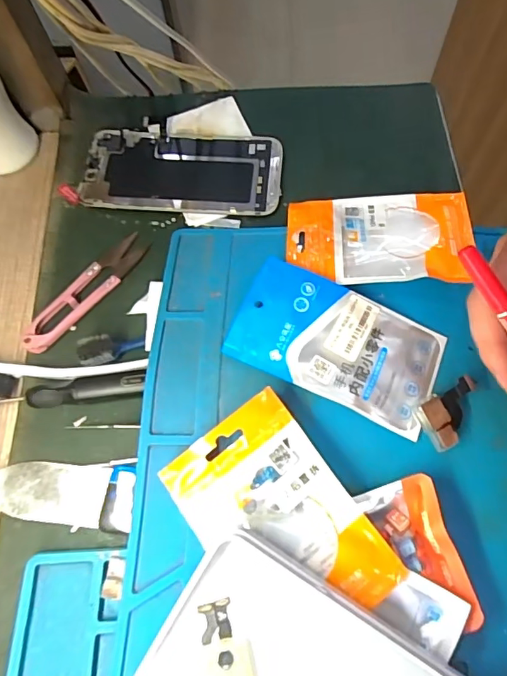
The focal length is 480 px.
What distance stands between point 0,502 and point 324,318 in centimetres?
20.8

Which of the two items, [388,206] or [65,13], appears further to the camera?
[388,206]

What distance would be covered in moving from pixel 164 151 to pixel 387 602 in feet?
1.069

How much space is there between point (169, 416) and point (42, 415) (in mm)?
79

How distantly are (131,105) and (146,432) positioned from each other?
267mm

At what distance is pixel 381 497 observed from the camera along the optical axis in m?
0.265

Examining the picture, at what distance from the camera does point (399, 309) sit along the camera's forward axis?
302mm

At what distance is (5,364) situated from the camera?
1.031 ft

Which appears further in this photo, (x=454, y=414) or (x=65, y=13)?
(x=454, y=414)

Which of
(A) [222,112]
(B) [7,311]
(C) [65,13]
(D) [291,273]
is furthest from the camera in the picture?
(A) [222,112]

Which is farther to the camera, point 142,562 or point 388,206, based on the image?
point 388,206

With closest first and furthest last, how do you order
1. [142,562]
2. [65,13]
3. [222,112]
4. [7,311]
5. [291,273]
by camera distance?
[65,13] < [142,562] < [291,273] < [7,311] < [222,112]

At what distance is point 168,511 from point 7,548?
8.9 cm

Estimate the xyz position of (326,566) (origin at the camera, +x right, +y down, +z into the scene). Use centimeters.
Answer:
(3.9, 11.2, 25.3)

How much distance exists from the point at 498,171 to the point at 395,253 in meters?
0.714

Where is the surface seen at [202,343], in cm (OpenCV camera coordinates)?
(-3.0, 0.1, 30.2)

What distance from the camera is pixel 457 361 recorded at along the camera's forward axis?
0.292 metres

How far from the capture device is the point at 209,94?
0.376 m

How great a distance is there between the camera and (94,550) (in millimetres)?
280

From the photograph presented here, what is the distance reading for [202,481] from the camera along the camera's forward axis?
27.2 centimetres

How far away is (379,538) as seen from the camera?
24.7 cm

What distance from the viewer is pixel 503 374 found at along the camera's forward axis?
0.224 meters

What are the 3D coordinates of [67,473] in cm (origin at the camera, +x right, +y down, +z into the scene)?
(-10.4, 7.5, 29.9)
